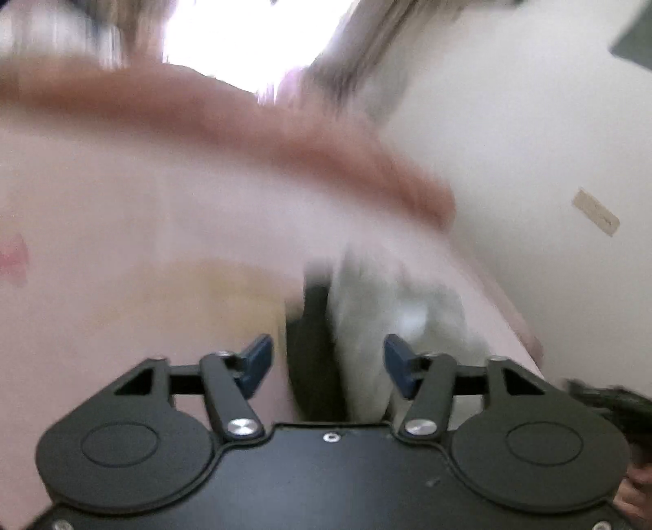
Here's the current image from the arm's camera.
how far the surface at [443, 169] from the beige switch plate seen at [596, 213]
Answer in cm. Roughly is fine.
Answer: 97
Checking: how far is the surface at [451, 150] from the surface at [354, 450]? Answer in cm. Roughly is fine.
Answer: 190
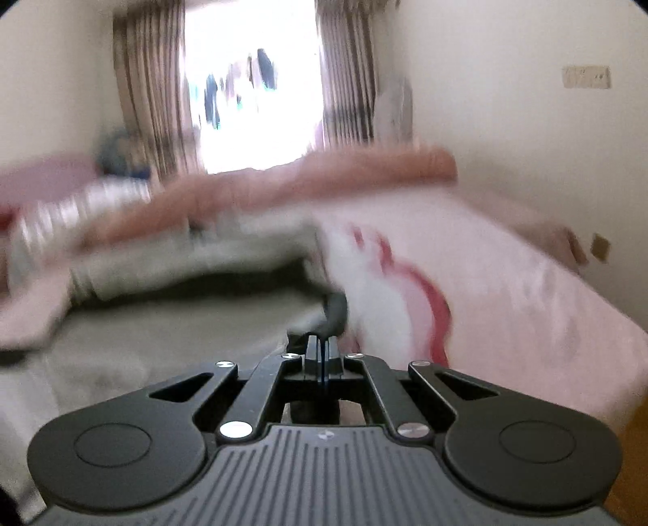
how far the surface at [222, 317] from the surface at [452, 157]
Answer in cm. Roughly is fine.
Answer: 94
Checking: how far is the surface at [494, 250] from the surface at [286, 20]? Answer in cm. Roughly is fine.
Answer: 305
